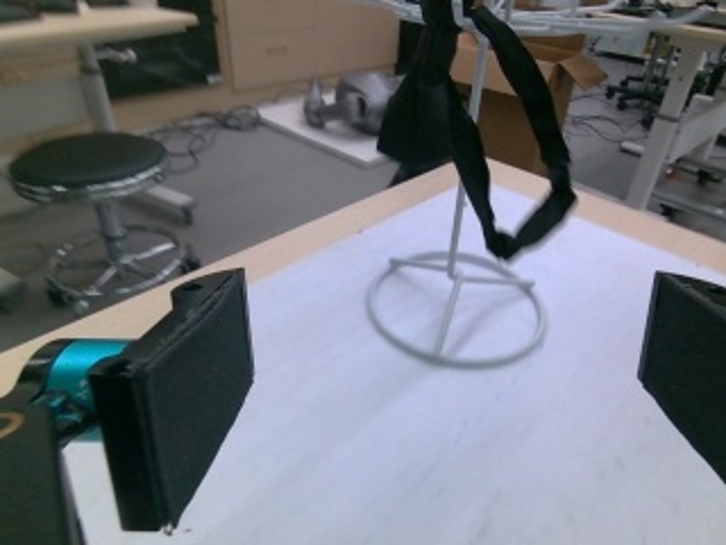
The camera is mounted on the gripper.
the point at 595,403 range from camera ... 0.304 metres
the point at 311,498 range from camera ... 0.251 metres
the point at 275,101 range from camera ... 2.812 metres
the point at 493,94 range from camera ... 1.843 metres
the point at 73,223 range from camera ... 1.719 metres
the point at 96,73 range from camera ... 1.647 metres
